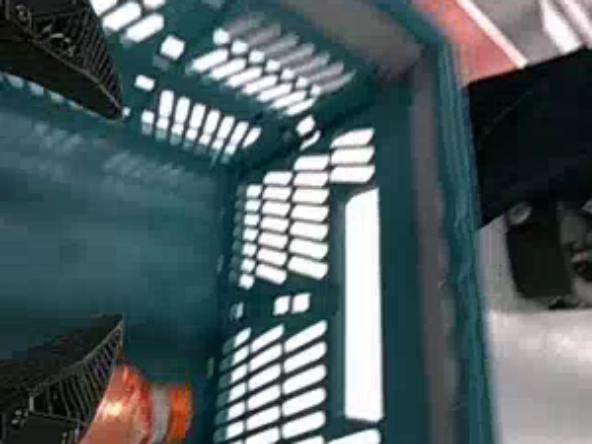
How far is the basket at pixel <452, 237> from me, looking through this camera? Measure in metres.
Approx. 0.218 metres.
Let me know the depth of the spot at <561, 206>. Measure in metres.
Approx. 2.179 metres.
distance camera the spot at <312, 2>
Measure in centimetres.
Approx. 22.4 centimetres.
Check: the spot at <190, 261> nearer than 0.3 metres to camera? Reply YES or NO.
NO.
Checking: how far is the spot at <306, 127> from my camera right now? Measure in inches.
Approx. 13.4 inches.
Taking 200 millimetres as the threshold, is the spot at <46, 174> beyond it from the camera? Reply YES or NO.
YES.
